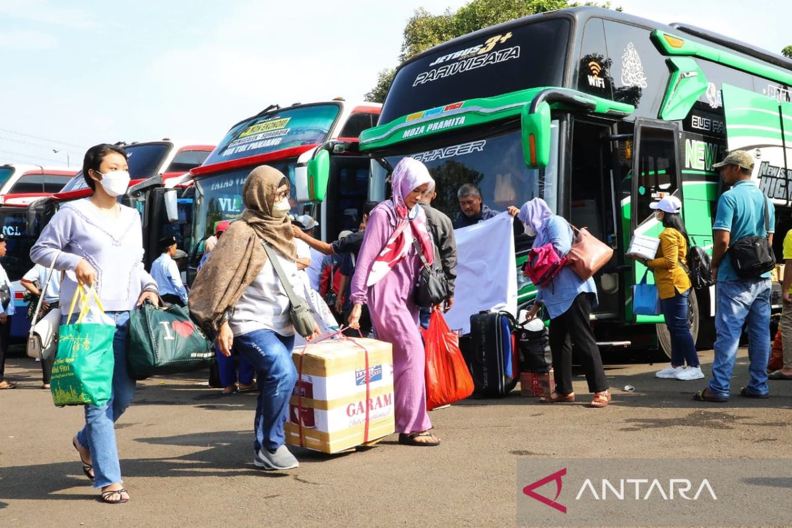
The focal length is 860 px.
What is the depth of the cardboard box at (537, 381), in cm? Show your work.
Edge pixels: (520, 383), (554, 383)
True size ≈ 30.1 cm
Apparent size = 554 − 520 = 34 px
Depth = focal length × true size / apparent size = 860 × 30.1 / 34 = 761.4 cm
